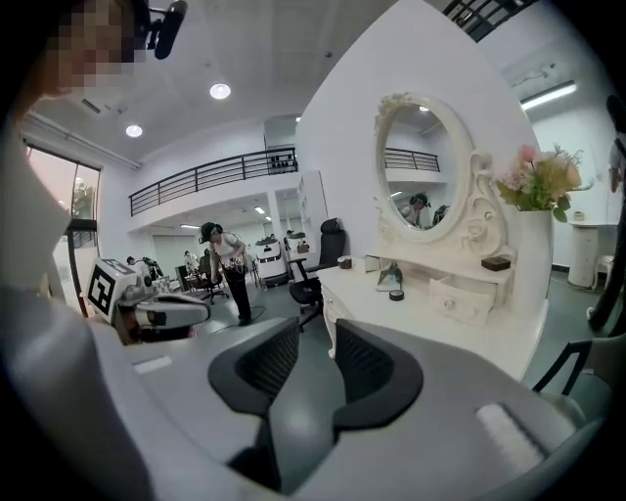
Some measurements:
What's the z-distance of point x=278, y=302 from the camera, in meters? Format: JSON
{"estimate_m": 2.36}
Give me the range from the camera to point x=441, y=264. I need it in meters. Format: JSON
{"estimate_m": 0.39}
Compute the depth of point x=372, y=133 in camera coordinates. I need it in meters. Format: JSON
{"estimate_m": 0.72}
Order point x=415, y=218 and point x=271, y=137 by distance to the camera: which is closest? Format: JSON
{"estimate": "point x=415, y=218"}
